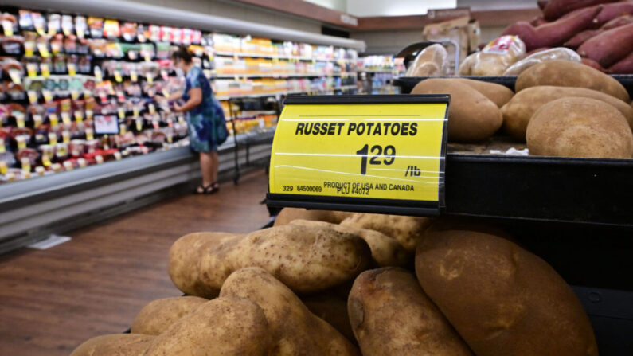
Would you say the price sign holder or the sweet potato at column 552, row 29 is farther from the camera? The sweet potato.
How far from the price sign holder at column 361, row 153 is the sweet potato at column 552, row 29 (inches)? 23.1 inches.
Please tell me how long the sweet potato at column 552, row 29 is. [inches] 6.8 inches.
